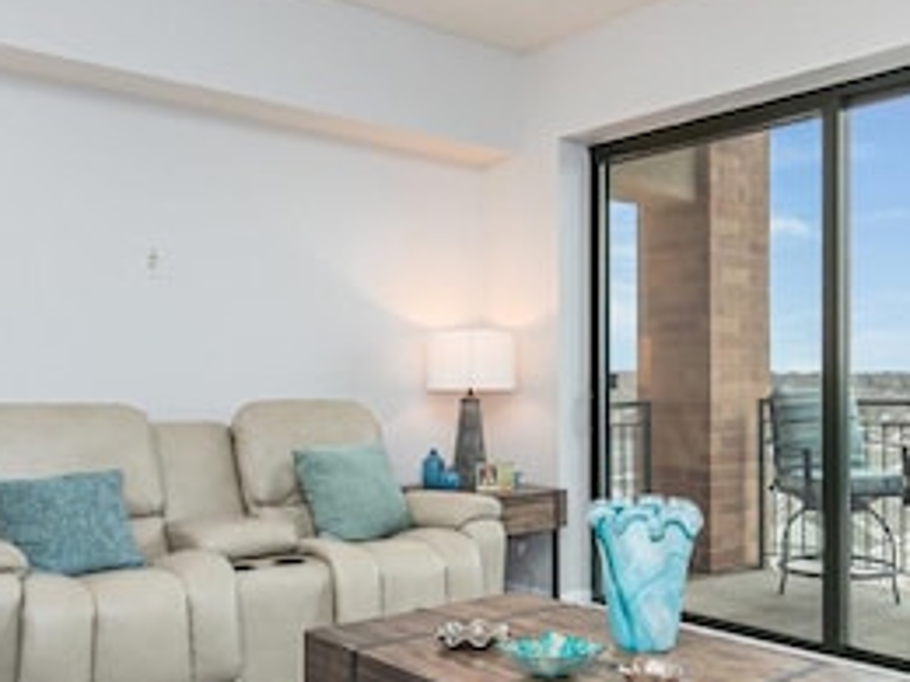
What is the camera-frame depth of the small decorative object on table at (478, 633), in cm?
241.0
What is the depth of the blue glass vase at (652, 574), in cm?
228.5
